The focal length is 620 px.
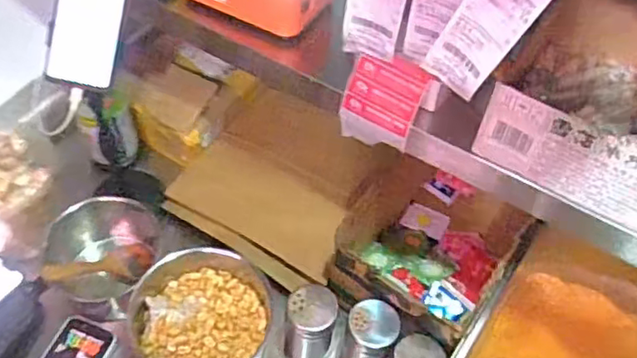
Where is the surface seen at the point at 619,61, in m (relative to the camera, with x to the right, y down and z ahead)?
(0.343, -0.134, 0.710)

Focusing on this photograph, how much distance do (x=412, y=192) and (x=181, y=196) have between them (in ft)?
1.168

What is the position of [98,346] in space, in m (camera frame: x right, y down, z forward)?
(-0.288, 0.220, 0.801)

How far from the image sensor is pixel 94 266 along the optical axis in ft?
2.761

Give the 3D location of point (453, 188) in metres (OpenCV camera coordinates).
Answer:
(0.210, 0.016, 0.964)

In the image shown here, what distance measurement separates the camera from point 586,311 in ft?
2.786

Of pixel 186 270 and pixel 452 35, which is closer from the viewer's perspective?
pixel 452 35

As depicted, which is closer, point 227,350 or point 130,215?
point 227,350

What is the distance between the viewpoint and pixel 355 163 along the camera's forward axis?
0.978 m

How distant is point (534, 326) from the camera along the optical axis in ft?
2.806

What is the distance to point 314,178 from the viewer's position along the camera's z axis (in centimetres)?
96.8

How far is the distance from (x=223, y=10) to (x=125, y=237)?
0.354m

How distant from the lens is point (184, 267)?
2.708 ft

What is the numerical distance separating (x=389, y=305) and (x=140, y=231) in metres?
0.375

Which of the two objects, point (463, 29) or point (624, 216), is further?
point (624, 216)

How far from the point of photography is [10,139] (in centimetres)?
84.8

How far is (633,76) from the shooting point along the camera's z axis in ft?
2.301

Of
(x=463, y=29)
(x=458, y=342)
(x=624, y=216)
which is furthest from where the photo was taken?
(x=458, y=342)

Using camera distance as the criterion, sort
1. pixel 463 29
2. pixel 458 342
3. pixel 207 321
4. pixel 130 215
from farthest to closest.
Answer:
pixel 130 215 > pixel 207 321 > pixel 458 342 > pixel 463 29

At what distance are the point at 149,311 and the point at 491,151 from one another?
458 mm

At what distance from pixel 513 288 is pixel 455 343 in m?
0.218

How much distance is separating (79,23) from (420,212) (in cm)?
55.1

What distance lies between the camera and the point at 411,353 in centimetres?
72.1
